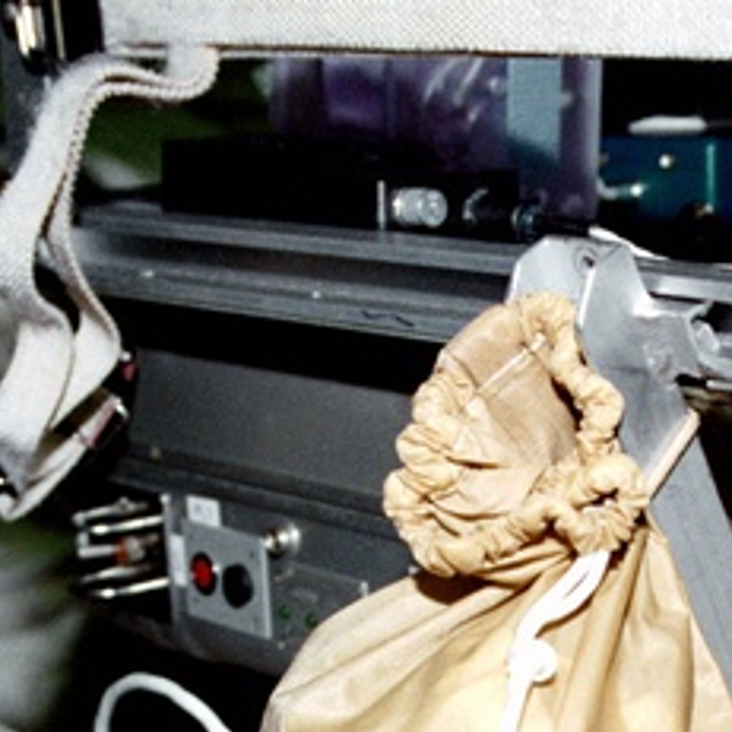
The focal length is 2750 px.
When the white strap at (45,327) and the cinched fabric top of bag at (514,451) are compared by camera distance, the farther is the white strap.
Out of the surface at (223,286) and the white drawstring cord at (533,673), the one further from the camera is the surface at (223,286).
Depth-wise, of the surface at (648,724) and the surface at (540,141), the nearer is the surface at (648,724).
